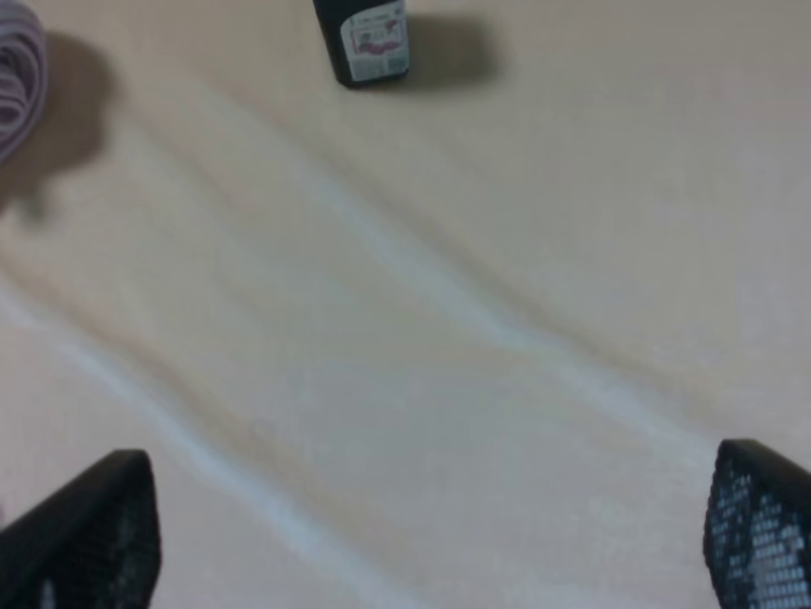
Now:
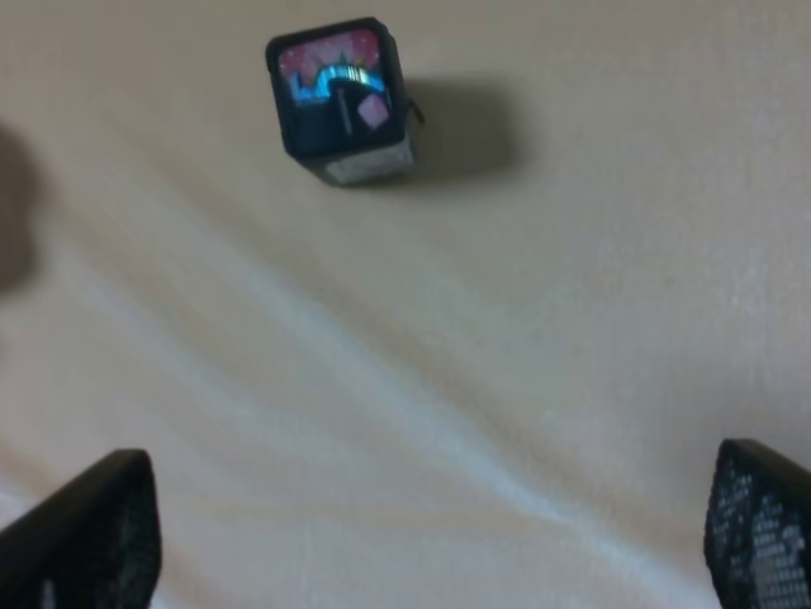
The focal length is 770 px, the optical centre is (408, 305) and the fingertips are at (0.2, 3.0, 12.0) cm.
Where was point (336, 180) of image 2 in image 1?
[347, 66]
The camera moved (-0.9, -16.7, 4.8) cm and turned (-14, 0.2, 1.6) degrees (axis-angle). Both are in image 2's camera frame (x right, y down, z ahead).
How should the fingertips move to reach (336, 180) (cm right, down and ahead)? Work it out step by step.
In image 1: (347, 66)
Lens distortion: small
Without the rotation = (347, 66) rotated by (14, -0.2, -1.6) degrees = (327, -160)
Parallax in y = -160 − 180 = -340 px
Pixels from centre = -160 − 305 = -465 px
Depth = (focal length × move down − pixels from centre × move ahead) / parallax = (770 × (-16.7) − (-465) × 4.8) / (-340) = (-12859 − (-2232)) / (-340) = -10627 / (-340) = 31.3 cm
Right of the camera = (x − centre x) × depth / focal length = (336 − 408) × 31.3 / 770 = -2.9 cm
Down from the camera = (y − centre y) × depth / focal length = (180 − 305) × 31.3 / 770 = -5.1 cm
Offset = (right, down, depth) − fingertips = (-2.9, -5.1, 31.3) − (0.2, 3.0, 12.0) = (-3.1, -8.1, 19.3) cm
If I closed now, would that point be between the fingertips? no
